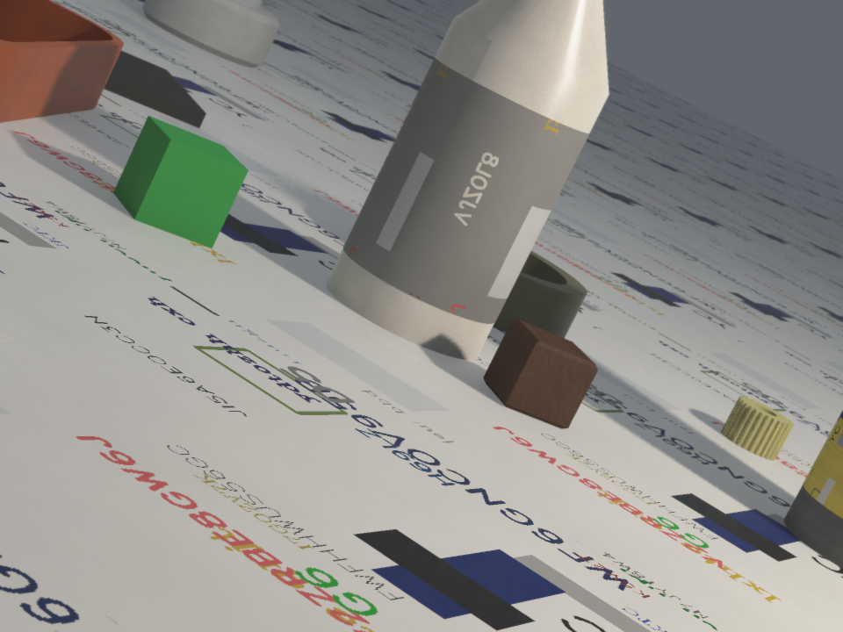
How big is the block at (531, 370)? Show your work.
Actual size ~ 3.4 cm
Edges: (496, 353), (583, 396)
Size in pixels = sqrt((583 - 496)**2 + (396 - 353)**2) = 97 px
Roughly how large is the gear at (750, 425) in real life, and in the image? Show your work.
Actual size ~ 2.5 cm
Edges: (730, 414), (783, 442)
Size in pixels = sqrt((783 - 730)**2 + (442 - 414)**2) = 60 px
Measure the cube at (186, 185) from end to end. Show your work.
Actual size ~ 4.2 cm
Edges: (128, 159), (231, 206)
Size in pixels = sqrt((231 - 128)**2 + (206 - 159)**2) = 113 px
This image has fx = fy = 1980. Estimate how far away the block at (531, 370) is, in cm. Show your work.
Distance from the camera = focal length * actual size / size in pixels = 1980 * 3.4 / 97 = 69.4 cm
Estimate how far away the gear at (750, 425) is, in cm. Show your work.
Distance from the camera = focal length * actual size / size in pixels = 1980 * 2.5 / 60 = 82.5 cm
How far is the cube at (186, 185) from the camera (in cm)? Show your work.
Distance from the camera = focal length * actual size / size in pixels = 1980 * 4.2 / 113 = 73.6 cm
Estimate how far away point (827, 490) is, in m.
0.687
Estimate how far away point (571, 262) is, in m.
1.107
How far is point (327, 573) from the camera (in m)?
0.430
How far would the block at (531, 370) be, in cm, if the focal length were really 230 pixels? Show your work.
Distance from the camera = focal length * actual size / size in pixels = 230 * 3.4 / 97 = 8.1 cm
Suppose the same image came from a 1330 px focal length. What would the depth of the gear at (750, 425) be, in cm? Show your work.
Distance from the camera = focal length * actual size / size in pixels = 1330 * 2.5 / 60 = 55.4 cm
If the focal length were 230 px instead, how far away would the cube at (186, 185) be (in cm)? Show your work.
Distance from the camera = focal length * actual size / size in pixels = 230 * 4.2 / 113 = 8.5 cm
